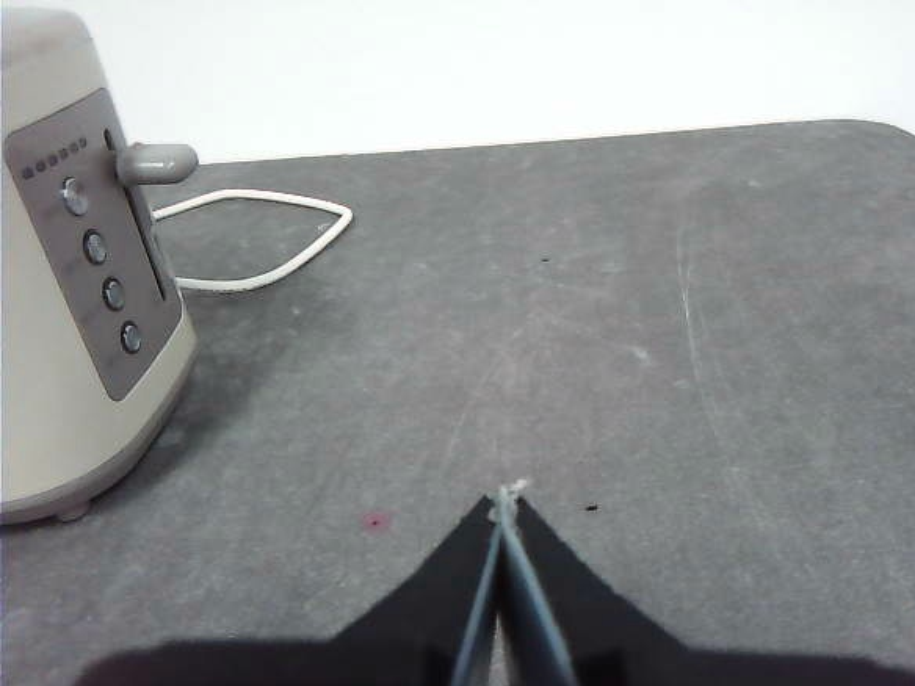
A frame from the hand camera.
The approach-axis offset between the TCP and the toaster near (71, 284) is 14.8 cm.
In the photo, the toaster near (71, 284) is found to the left of the gripper.
